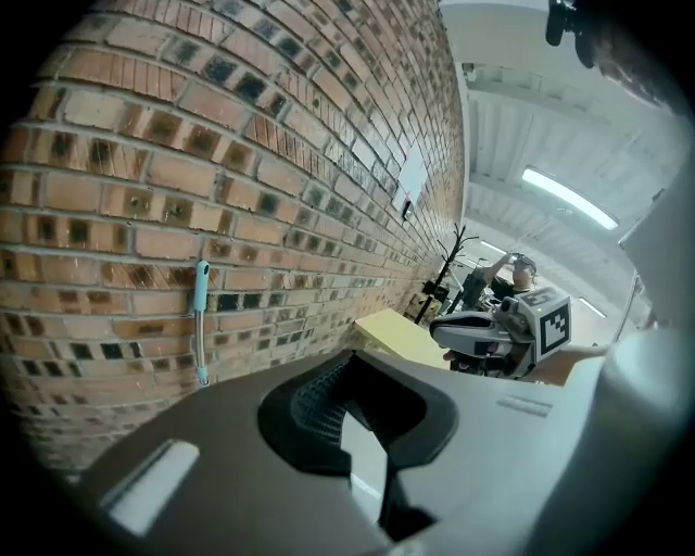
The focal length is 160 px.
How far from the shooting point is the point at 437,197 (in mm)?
1102

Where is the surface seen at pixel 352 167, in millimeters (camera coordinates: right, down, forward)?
(8, -301, 419)

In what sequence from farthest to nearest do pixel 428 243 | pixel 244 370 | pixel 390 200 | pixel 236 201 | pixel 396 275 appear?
1. pixel 428 243
2. pixel 396 275
3. pixel 390 200
4. pixel 244 370
5. pixel 236 201

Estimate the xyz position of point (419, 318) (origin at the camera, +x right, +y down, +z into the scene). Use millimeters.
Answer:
(720, 466, 1574)

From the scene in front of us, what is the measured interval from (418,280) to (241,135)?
209.4cm

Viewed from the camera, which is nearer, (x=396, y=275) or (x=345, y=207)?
(x=345, y=207)

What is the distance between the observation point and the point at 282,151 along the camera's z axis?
0.885ft

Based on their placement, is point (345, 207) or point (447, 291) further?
point (447, 291)

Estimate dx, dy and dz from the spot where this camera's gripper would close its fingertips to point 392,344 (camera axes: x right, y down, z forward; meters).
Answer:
(0.233, 0.347, 0.748)

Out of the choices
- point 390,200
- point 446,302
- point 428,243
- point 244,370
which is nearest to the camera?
point 244,370

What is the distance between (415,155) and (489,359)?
2.637 ft

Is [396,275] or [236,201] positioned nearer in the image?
[236,201]

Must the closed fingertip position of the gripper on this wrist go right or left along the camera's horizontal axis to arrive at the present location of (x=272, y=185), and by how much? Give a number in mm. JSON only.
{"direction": "left", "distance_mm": 165}

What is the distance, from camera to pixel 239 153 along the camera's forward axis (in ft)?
0.709

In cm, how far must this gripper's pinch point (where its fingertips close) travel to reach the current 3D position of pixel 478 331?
16.6

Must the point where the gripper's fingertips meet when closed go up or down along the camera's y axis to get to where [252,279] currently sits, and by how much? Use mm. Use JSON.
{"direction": "up", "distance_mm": 38}

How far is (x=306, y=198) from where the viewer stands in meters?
0.368

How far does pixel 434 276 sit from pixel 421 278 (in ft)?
3.700

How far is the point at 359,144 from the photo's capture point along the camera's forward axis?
0.394 m

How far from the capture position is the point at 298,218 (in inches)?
14.87

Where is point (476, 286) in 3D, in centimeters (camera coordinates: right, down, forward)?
(198.4, 20.1, 219.3)

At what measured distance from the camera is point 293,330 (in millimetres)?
565

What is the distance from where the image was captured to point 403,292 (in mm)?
1601

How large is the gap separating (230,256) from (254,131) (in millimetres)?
245

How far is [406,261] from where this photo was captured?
1195 mm

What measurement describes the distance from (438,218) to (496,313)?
1.475 metres

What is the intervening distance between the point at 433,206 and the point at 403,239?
0.489 m
